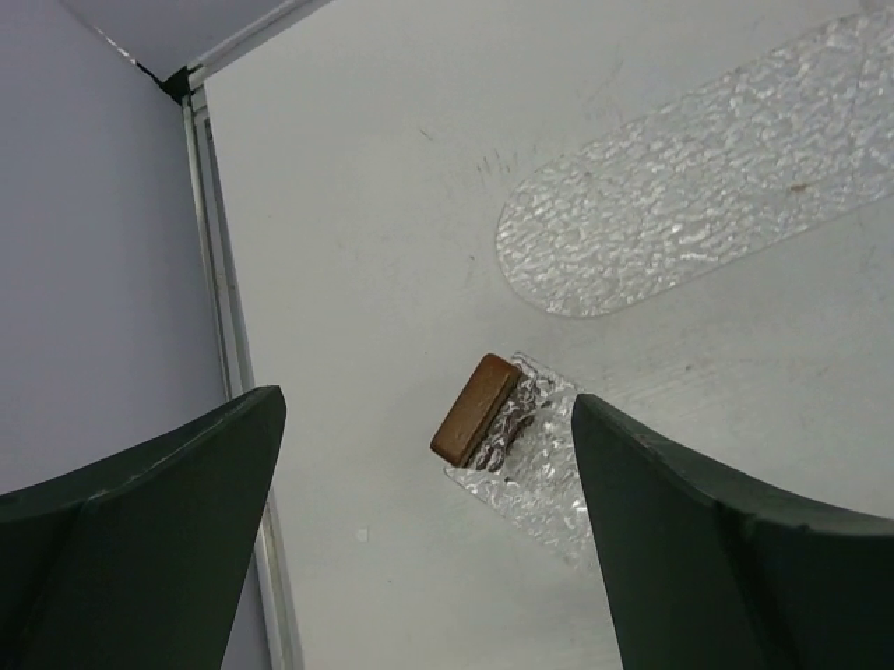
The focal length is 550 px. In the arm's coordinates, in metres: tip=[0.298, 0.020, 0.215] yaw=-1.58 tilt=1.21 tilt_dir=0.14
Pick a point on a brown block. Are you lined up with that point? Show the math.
Brown block: at (475, 408)
Spot straight below the gripper: (558, 463)
Gap right in the picture ~ -0.026 m
Gap up in the picture ~ 0.022 m
Picture right, in the arm's axes = (cos(yaw), sin(yaw)) = (cos(-1.58), sin(-1.58)) = (-0.009, -1.000)
Picture up, in the arm's axes = (-sin(yaw), cos(yaw)) = (1.000, -0.009)
Move = gap right * picture right + gap up * picture up = -0.026 * (-0.009, -1.000) + 0.022 * (1.000, -0.009) = (0.022, 0.026) m
Goal = tip + move = (0.298, 0.020) + (0.022, 0.026) = (0.320, 0.046) m
Length of the move = sqrt(0.022**2 + 0.026**2) = 0.034 m
Lined up (within 0.02 m)? 0.034 >= 0.02, so no
